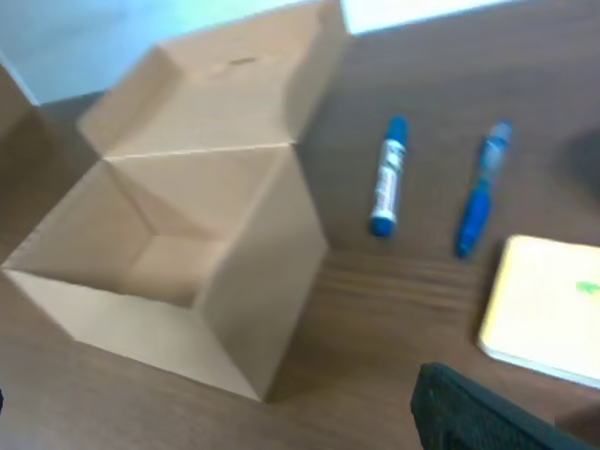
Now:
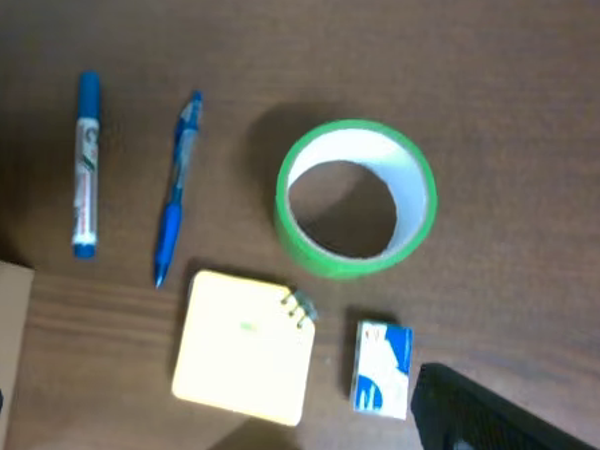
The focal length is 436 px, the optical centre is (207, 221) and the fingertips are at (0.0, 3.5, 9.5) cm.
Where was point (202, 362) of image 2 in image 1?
[523, 317]
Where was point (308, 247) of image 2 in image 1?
out of view
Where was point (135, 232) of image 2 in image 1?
[435, 222]
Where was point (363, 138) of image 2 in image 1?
out of view
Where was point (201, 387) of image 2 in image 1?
[522, 342]
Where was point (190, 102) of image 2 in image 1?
[497, 124]
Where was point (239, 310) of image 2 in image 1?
[571, 273]
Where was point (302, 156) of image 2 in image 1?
out of view
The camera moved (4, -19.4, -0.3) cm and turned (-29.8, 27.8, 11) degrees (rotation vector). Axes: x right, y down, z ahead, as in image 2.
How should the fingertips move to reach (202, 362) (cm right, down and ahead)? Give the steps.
Match in image 1: (523, 317)
Lens distortion: small
Without the rotation = (523, 317) rotated by (29.8, -27.8, -11) degrees = (264, 49)
Parallax in y = 49 - 362 = -313 px
Pixels from centre = 49 - 221 = -172 px
Depth = (focal length · move down - pixels from centre · move ahead) / parallax = (436 · (-19.4) - (-172) · (-0.3)) / (-313) = (-8458.4 - 51.6) / (-313) = -8510 / (-313) = 27.2 cm
Right of the camera = (x - centre x) · depth / focal length = (202 - 207) · 27.2 / 436 = -0.3 cm
Down from the camera = (y - centre y) · depth / focal length = (362 - 221) · 27.2 / 436 = 8.8 cm
Offset = (right, down, depth) - fingertips = (-0.3, 8.8, 27.2) - (0.0, 3.5, 9.5) = (-0.3, 5.3, 17.7) cm
Is that point where the fingertips would close? no
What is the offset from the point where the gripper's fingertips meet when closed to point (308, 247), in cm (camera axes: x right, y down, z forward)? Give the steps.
Match in image 1: out of view, so can't triangulate
Depth ≈ 24.5 cm
Right of the camera = (x - centre x) · depth / focal length = (308 - 207) · 24.5 / 436 = 5.7 cm
Down from the camera = (y - centre y) · depth / focal length = (247 - 221) · 24.5 / 436 = 1.5 cm
Offset = (right, down, depth) - fingertips = (5.7, 1.5, 24.5) - (0.0, 3.5, 9.5) = (5.7, -2.0, 15.0) cm
Is that point where the fingertips would close? no
